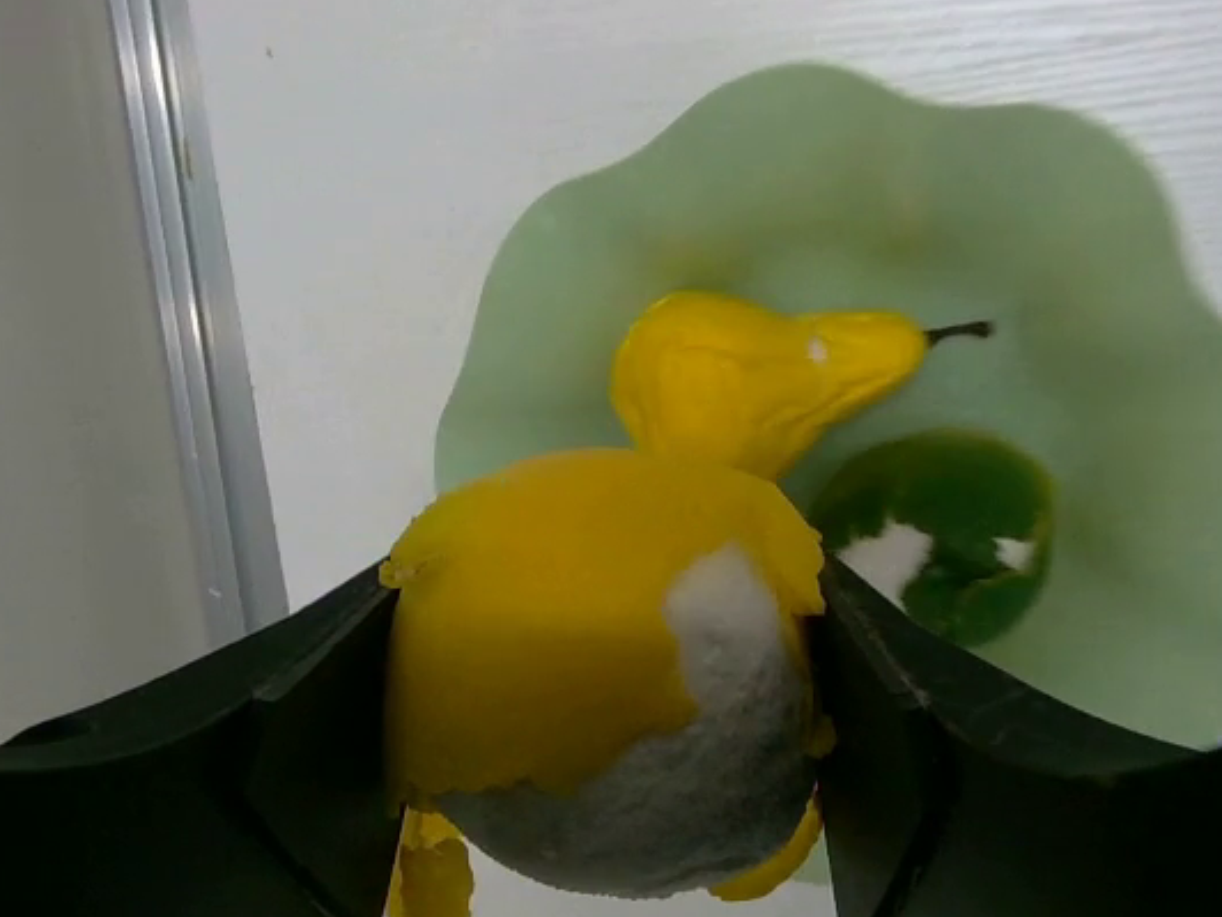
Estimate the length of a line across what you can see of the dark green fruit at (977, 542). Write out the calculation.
True size ≈ 6.4 cm
Edges: (867, 450), (1038, 593)
Apparent size = √((1038 - 867)² + (593 - 450)²) = 223 px
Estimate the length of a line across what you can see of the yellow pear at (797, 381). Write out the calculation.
True size ≈ 4.4 cm
Edges: (789, 464), (805, 316)
Apparent size = √((805 - 789)² + (464 - 316)²) = 149 px
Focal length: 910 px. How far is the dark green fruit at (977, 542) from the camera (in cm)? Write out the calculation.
Distance from the camera = focal length × true size / apparent size = 910 × 6.4 / 223 = 26.1 cm
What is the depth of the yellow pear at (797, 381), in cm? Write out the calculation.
Distance from the camera = focal length × true size / apparent size = 910 × 4.4 / 149 = 26.9 cm
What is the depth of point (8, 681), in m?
0.36
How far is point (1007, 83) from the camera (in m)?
0.26
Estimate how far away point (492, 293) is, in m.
0.26
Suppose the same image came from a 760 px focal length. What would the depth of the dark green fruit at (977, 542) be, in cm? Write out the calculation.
Distance from the camera = focal length × true size / apparent size = 760 × 6.4 / 223 = 21.8 cm
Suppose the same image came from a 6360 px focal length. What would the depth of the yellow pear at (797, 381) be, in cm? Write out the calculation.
Distance from the camera = focal length × true size / apparent size = 6360 × 4.4 / 149 = 187.8 cm
